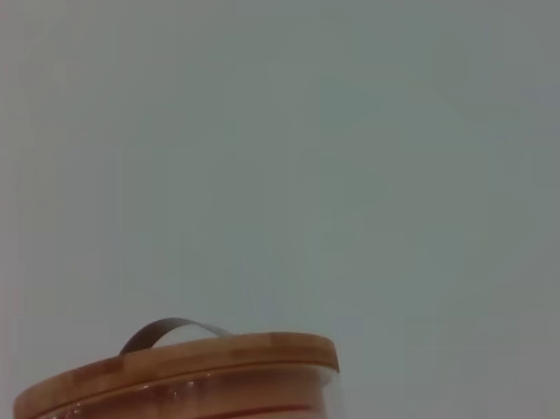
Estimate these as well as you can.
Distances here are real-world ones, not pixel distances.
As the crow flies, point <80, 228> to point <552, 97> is 30.8 centimeters.
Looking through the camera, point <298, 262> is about 48.8 centimeters away.
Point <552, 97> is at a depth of 47.1 centimeters.
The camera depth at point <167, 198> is 51.8 centimeters.
